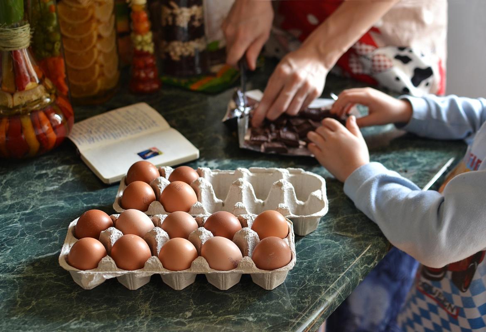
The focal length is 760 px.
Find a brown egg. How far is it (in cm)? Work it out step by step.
Location: (221, 254)
Edge pixels: (202, 245), (239, 261)
Size in the image = sqrt((239 - 202)^2 + (261 - 245)^2) = 40 px
True size: about 4.0 cm
Depth = focal length * true size / size in the image = 760 * 4.0 / 40 = 76.0 cm
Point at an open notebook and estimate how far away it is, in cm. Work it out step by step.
Location: (129, 142)
Edge pixels: (71, 140), (198, 150)
Size in the image = sqrt((198 - 71)^2 + (150 - 140)^2) = 127 px
True size: about 17.1 cm
Depth = focal length * true size / size in the image = 760 * 17.1 / 127 = 102.3 cm
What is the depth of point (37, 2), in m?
0.963
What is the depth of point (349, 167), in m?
0.931
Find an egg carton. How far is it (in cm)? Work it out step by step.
Location: (185, 275)
Edge pixels: (59, 260), (294, 256)
Size in the image = sqrt((294 - 59)^2 + (260 - 256)^2) = 235 px
True size: about 24.1 cm
Depth = focal length * true size / size in the image = 760 * 24.1 / 235 = 77.9 cm
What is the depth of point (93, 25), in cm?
106.0
